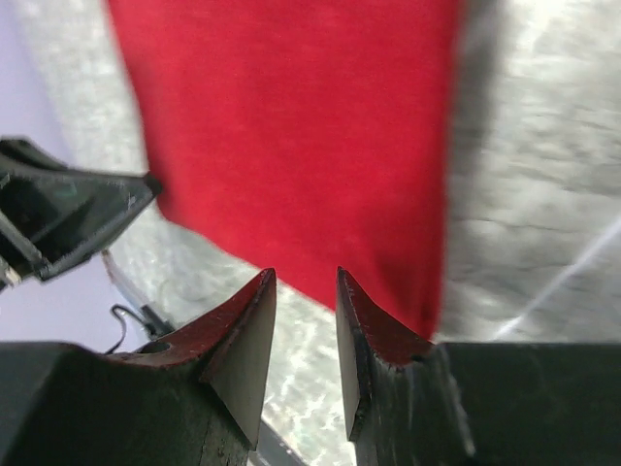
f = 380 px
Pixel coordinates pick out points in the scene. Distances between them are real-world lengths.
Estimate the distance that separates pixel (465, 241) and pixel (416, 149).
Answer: 38 millimetres.
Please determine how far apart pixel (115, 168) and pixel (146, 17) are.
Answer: 267 millimetres.
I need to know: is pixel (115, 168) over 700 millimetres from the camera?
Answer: Nope.
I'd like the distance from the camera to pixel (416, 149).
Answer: 130 millimetres.
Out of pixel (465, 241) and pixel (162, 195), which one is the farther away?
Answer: Pixel (162, 195).
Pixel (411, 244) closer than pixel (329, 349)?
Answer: Yep.
